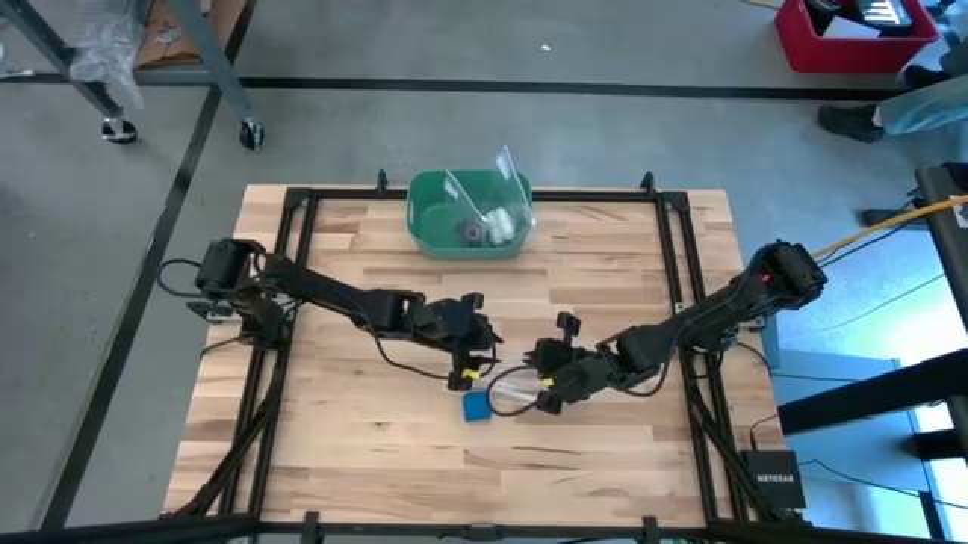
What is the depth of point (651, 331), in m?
0.74
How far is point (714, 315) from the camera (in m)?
0.69
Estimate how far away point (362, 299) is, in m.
0.76
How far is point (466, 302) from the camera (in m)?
0.91
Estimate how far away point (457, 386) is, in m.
0.84
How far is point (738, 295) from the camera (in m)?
0.68
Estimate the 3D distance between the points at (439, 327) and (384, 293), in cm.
10.9
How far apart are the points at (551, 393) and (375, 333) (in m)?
0.32
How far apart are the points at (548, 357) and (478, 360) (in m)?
0.13
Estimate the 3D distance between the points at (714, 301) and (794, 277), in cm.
11.4
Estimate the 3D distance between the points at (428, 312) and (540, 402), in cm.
26.2
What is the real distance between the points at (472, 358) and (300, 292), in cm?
32.4
